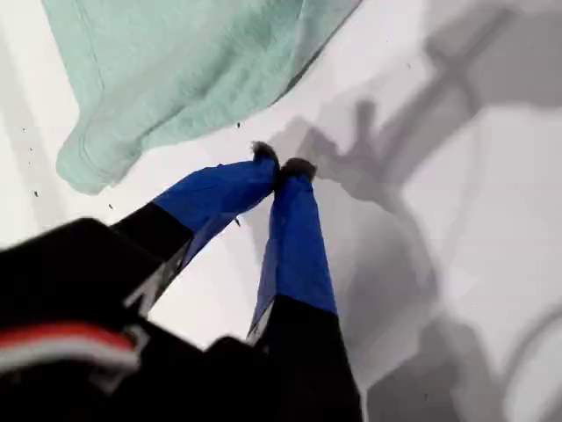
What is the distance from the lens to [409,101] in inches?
5.73

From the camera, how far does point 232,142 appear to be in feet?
0.614

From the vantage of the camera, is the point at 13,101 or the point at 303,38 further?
the point at 13,101

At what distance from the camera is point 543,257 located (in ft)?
0.445

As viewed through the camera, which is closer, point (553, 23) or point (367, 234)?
point (553, 23)

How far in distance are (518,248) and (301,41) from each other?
3.92 inches

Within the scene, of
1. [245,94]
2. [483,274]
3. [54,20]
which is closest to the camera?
[483,274]

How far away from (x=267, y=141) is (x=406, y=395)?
0.380 ft

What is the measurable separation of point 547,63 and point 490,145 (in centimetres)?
2.7

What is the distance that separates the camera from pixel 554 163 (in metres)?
0.129

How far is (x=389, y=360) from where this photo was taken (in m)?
0.172

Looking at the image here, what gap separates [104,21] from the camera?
20.4 centimetres

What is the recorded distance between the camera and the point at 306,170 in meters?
0.170

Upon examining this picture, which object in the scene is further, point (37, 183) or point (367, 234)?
point (37, 183)

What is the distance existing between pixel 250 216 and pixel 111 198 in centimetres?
9.2

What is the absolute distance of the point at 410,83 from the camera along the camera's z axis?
144 millimetres

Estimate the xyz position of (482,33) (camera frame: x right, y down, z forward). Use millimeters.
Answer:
(61, -53, 131)

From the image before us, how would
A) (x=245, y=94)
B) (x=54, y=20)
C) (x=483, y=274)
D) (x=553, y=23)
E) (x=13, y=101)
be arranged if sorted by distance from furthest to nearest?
(x=13, y=101), (x=54, y=20), (x=245, y=94), (x=483, y=274), (x=553, y=23)

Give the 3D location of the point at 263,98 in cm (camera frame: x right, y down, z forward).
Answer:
(-0.6, -4.5, 17.1)

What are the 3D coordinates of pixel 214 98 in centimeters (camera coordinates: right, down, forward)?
(-2.7, -4.7, 18.1)

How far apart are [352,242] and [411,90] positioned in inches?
2.35

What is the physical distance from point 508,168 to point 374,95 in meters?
0.049

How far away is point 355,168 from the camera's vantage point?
161 mm
